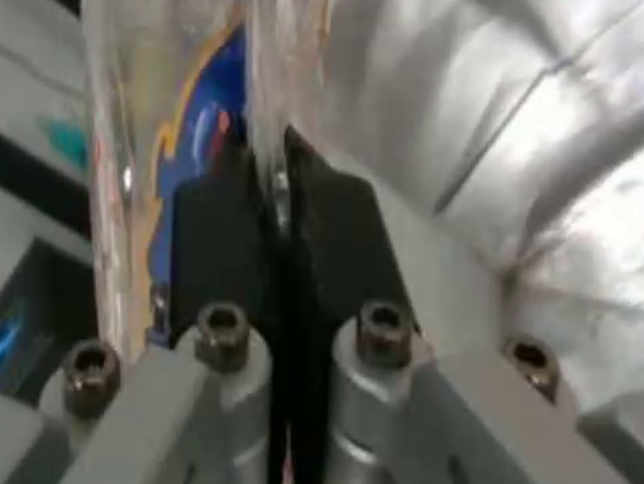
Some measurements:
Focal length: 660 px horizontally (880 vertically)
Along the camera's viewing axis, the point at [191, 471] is 80mm out.
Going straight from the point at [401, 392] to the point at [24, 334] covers 707mm.
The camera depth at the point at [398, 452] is 93mm.
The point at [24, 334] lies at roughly 704mm from the camera.
